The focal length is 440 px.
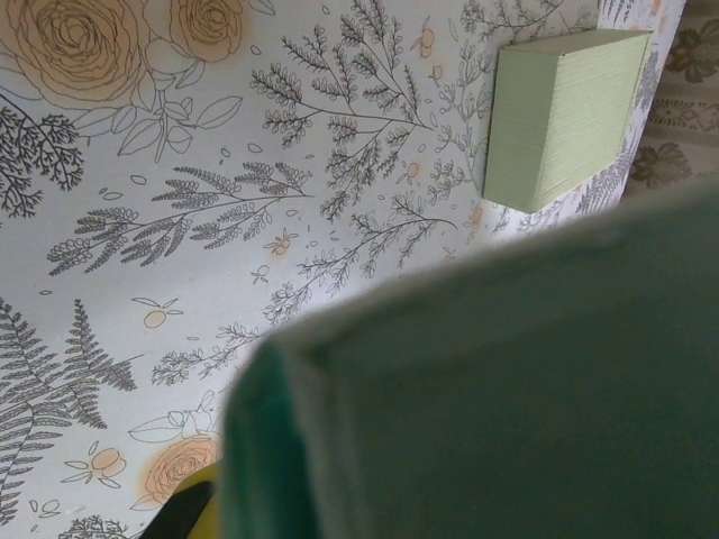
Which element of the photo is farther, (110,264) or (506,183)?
(506,183)

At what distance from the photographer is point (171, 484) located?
0.721ft

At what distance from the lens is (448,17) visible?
23.2 cm

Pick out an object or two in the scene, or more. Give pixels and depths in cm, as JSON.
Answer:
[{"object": "finished green box", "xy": [567, 112], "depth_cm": 27.9}]

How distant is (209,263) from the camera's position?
0.188 meters

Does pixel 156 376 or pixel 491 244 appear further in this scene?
pixel 491 244

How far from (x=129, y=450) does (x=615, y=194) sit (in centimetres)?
59.0

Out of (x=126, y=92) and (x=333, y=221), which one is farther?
(x=333, y=221)

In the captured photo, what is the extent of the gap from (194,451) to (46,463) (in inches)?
2.64

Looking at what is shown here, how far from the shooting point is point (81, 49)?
130 millimetres

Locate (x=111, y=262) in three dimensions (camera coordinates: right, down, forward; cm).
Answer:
(-9.2, -0.3, 15.9)

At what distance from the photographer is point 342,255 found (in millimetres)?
244

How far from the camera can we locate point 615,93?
324 mm

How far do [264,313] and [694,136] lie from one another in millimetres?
604

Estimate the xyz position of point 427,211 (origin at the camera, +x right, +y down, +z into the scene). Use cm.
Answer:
(4.2, -3.8, 28.5)

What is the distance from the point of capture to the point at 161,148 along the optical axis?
0.156m

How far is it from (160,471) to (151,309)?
90mm

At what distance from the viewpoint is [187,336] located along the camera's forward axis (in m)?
0.194
